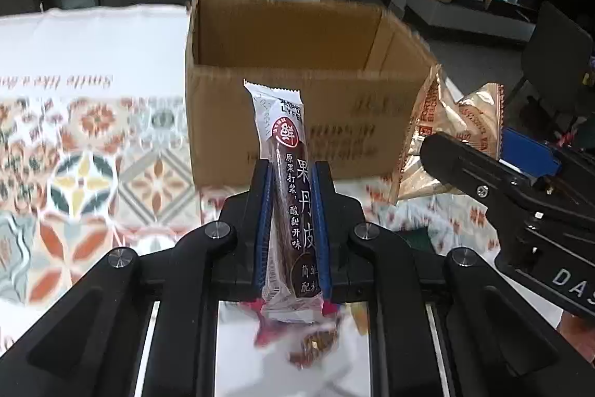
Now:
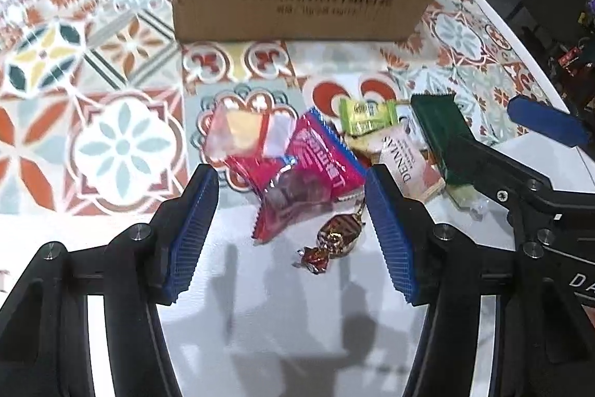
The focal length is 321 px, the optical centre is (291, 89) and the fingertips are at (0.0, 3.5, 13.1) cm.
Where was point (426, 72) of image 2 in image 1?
[405, 204]
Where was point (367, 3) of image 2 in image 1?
[353, 157]
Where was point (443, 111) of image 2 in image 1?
[416, 241]
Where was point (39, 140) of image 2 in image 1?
[86, 259]
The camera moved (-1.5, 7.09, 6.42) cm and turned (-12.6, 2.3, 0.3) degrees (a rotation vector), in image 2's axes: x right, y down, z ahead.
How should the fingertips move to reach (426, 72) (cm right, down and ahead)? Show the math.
Match in image 1: (405, 204)
Lens distortion: too large to triangulate
Depth ≈ 30.0 cm
Right of the camera ≈ 13.4 cm
Down from the camera ≈ -1.7 cm
From the fingertips = (right, down, depth) - fingertips = (13.4, -1.7, 30.0) - (0.0, 3.5, 13.1) = (13.4, -5.2, 16.9) cm
If I closed now, would that point be between the fingertips? no
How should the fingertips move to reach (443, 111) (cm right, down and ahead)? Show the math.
Match in image 1: (416, 241)
Lens distortion: too large to triangulate
Depth ≈ 25.4 cm
Right of the camera ≈ 13.1 cm
Down from the camera ≈ 1.9 cm
From the fingertips = (right, down, depth) - fingertips = (13.1, 1.9, 25.4) - (0.0, 3.5, 13.1) = (13.1, -1.6, 12.3) cm
If I closed now, would that point be between the fingertips? no
